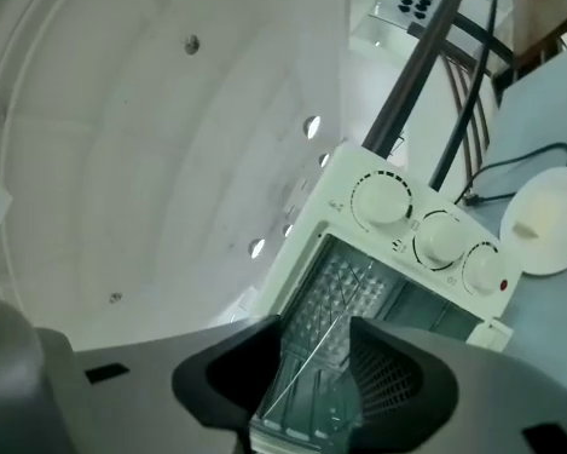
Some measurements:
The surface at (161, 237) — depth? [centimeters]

296 centimeters

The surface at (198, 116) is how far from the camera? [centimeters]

252 centimeters

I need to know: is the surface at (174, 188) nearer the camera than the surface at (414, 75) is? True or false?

false

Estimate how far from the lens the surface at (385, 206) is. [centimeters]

12 centimeters

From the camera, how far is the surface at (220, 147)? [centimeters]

320 centimeters

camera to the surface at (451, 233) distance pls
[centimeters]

11 centimeters

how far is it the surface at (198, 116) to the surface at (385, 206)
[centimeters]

323 centimeters

